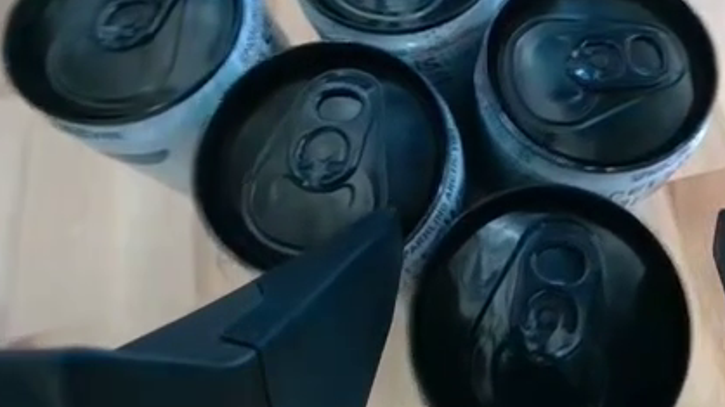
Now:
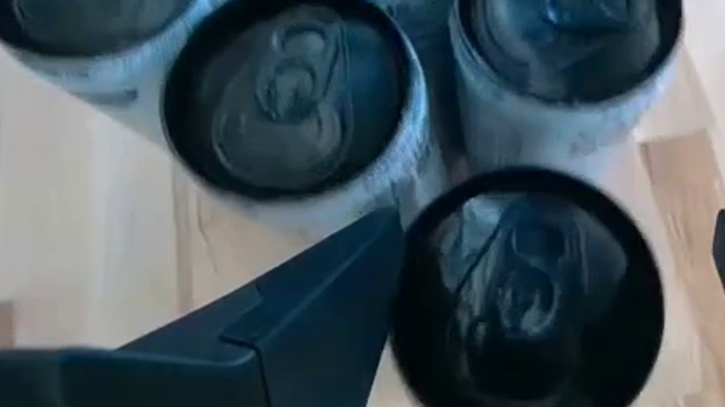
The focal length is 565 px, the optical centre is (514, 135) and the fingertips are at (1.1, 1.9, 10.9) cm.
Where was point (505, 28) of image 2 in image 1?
[532, 87]
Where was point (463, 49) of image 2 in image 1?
[490, 108]
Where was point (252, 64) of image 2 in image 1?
[285, 130]
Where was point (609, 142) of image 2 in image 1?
[641, 201]
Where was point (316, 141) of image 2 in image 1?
[348, 210]
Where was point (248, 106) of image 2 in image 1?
[280, 173]
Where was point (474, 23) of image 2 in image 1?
[501, 81]
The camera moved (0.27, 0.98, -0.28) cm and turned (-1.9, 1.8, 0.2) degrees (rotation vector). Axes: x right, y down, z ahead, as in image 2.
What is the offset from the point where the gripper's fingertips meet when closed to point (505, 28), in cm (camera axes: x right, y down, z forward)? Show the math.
Match in image 1: (532, 87)
Lens distortion: small
With the camera's turn undone = (532, 87) rotated by (1.9, -1.8, -0.2) degrees = (514, 68)
Parallax in y = 68 - 28 = 40 px
Pixels from centre = 68 - 135 = -67 px
Depth = (focal length * move down - pixels from centre * move ahead) / parallax = (565 * 0.98 - (-67) * (-0.28)) / 40 = (553.7 - 18.76) / 40 = 534.94 / 40 = 13.4 cm
Right of the camera = (x - centre x) * depth / focal length = (505 - 514) * 13.4 / 565 = -0.2 cm
Down from the camera = (y - centre y) * depth / focal length = (28 - 135) * 13.4 / 565 = -2.5 cm
From the fingertips = (right, down, depth) - fingertips = (-0.2, -2.5, 13.4) - (1.1, 1.9, 10.9) = (-1.3, -4.4, 2.5) cm
Between the fingers? no
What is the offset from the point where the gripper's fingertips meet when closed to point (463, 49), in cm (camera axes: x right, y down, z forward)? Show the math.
Match in image 1: (490, 108)
Lens distortion: small
With the camera's turn undone = (490, 108) rotated by (1.9, -1.8, -0.2) degrees = (472, 89)
Parallax in y = 89 - 49 = 40 px
Pixels from centre = 89 - 135 = -46 px
Depth = (focal length * move down - pixels from centre * move ahead) / parallax = (565 * 0.98 - (-46) * (-0.28)) / 40 = (553.7 - 12.88) / 40 = 540.82 / 40 = 13.5 cm
Right of the camera = (x - centre x) * depth / focal length = (463 - 514) * 13.5 / 565 = -1.2 cm
Down from the camera = (y - centre y) * depth / focal length = (49 - 135) * 13.5 / 565 = -2.1 cm
From the fingertips = (right, down, depth) - fingertips = (-1.2, -2.1, 13.5) - (1.1, 1.9, 10.9) = (-2.3, -4.0, 2.6) cm
Between the fingers? no
